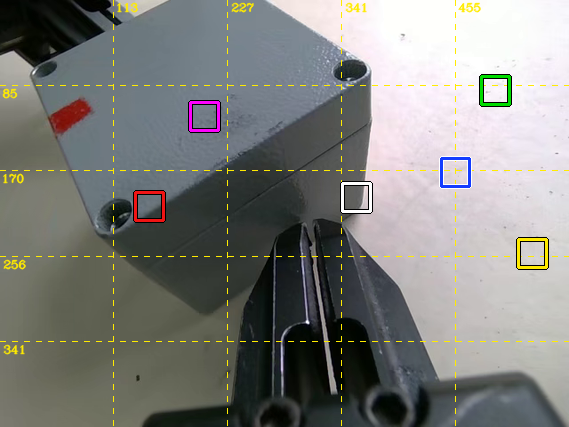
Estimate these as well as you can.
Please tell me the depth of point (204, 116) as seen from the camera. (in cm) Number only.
7.9
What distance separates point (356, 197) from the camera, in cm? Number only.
11.1
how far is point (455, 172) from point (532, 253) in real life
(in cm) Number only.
3.8
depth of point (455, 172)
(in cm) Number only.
13.1
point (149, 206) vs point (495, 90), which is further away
point (495, 90)
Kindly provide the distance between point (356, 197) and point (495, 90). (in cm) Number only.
9.2
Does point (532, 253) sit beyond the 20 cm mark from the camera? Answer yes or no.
No.
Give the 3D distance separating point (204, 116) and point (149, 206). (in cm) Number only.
2.5
